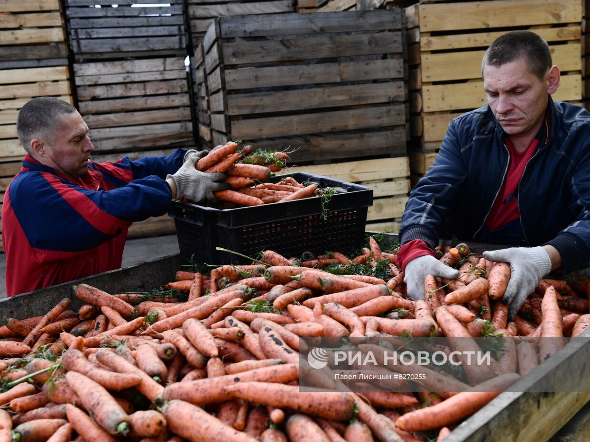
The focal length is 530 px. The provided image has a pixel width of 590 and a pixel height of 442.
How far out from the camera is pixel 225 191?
11.6 ft

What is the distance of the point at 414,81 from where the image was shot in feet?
19.8

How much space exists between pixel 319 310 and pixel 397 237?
1.45 metres

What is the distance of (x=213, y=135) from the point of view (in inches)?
269

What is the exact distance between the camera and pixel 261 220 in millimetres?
3220

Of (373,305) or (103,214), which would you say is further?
(103,214)

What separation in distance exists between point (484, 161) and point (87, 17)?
6.99 metres

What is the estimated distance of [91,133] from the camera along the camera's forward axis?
27.0ft

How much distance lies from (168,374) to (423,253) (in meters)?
1.44

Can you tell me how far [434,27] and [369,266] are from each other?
3.66 metres

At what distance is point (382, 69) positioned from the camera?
19.4 feet

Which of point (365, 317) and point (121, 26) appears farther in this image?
point (121, 26)

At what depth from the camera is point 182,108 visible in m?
8.61

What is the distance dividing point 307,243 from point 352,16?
3.36m

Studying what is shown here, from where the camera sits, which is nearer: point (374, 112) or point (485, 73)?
point (485, 73)

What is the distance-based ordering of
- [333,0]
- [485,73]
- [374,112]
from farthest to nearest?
[333,0]
[374,112]
[485,73]

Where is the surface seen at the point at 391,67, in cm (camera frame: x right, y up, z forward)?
(107, 172, 592)

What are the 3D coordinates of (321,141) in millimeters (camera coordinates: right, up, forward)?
(299, 888, 5924)

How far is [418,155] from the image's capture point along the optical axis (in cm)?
622

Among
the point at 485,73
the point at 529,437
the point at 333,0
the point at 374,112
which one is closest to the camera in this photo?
the point at 529,437

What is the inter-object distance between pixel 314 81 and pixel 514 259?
3723 mm

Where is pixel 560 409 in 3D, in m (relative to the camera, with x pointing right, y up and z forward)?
(0.92, -0.65, 1.83)

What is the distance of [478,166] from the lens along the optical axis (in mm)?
3452
